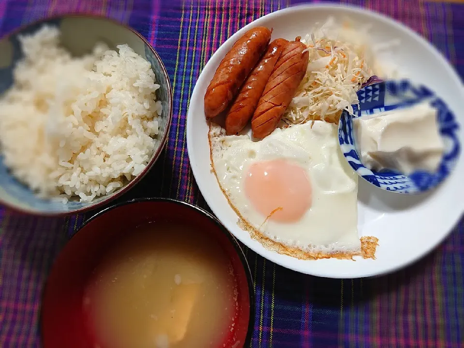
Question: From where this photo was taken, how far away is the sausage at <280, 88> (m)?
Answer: 0.30m

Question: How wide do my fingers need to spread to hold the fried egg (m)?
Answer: 0.10m

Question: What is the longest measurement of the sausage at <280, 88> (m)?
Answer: 0.08m

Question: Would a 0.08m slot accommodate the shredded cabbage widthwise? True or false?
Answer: true

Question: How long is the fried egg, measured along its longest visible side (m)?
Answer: 0.14m

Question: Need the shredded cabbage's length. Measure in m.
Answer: 0.09m

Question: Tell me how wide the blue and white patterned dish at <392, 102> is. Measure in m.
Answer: 0.09m

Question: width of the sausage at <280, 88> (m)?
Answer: 0.02m

